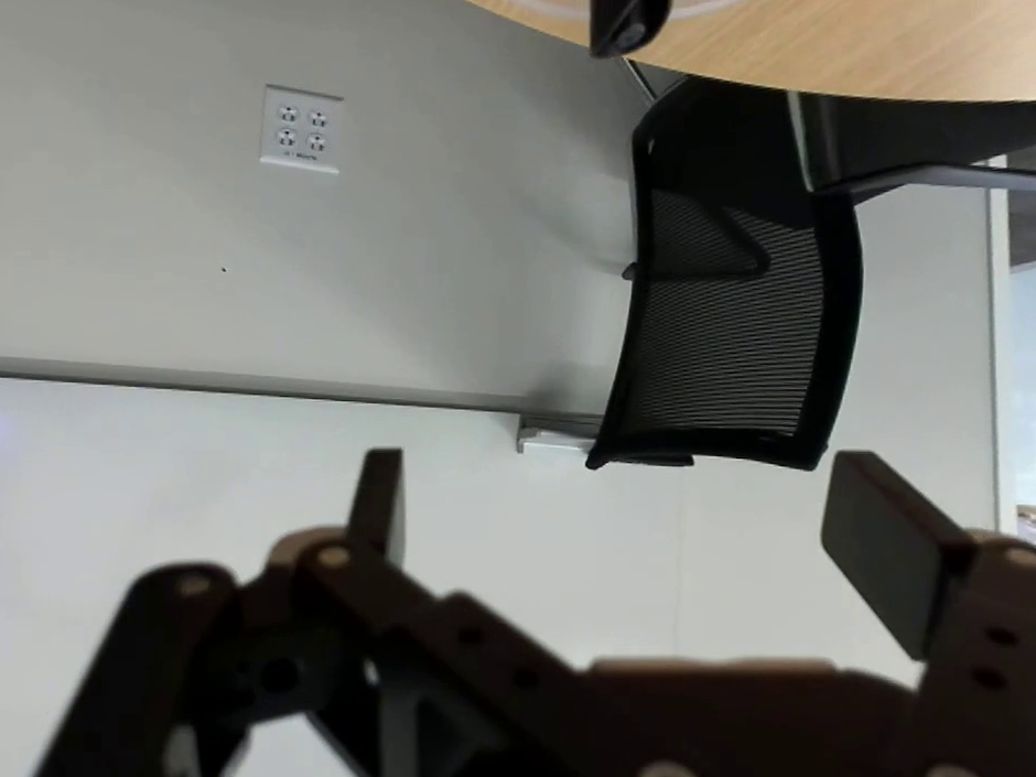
I'm curious how wide the outlet at (300, 114) is. In feet, please.
Answer: 0.4
Tell me the distance from the camera to the outlet at (300, 114). In feet, please.
Answer: 4.1
